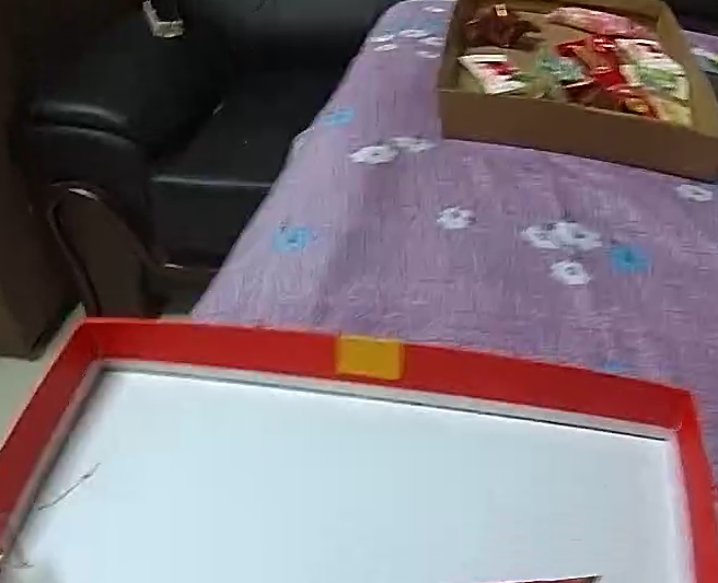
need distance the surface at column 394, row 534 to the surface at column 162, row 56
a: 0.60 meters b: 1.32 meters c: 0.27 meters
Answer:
b
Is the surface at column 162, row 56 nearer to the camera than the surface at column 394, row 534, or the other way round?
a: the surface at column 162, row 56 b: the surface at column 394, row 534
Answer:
b
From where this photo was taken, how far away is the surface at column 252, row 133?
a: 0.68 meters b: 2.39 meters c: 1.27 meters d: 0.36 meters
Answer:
c
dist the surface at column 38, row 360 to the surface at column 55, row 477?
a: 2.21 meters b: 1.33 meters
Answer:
b
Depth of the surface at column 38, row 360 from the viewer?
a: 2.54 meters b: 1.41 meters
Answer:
b
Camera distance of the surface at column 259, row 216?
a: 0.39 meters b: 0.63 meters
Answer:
a
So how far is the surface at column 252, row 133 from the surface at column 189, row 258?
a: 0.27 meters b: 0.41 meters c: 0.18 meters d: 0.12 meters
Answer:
a
